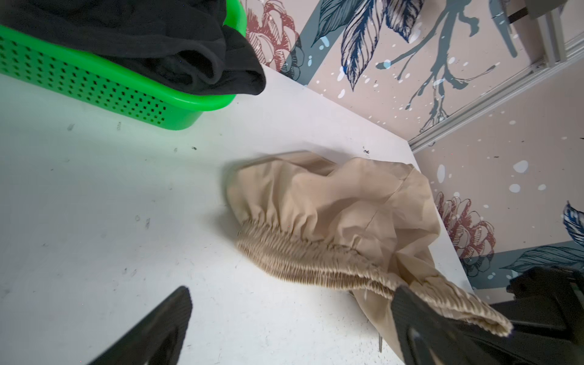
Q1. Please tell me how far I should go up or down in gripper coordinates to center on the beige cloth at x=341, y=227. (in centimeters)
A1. The up/down move of the end effector in its own frame that lines it up with the beige cloth at x=341, y=227 is 6.9 cm down.

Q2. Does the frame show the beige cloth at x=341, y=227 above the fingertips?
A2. Yes.

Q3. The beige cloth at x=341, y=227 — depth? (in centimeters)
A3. About 24.2 cm from the camera.

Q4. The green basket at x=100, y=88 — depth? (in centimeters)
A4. About 20.3 cm from the camera.

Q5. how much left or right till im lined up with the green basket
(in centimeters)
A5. For the green basket: 18.6 cm to the left.

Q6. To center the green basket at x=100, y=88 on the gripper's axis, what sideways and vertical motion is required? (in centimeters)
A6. Move the gripper 18.6 cm to the left and 7.1 cm up.

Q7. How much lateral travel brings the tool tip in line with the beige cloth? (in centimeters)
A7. 6.2 cm to the right, roughly.

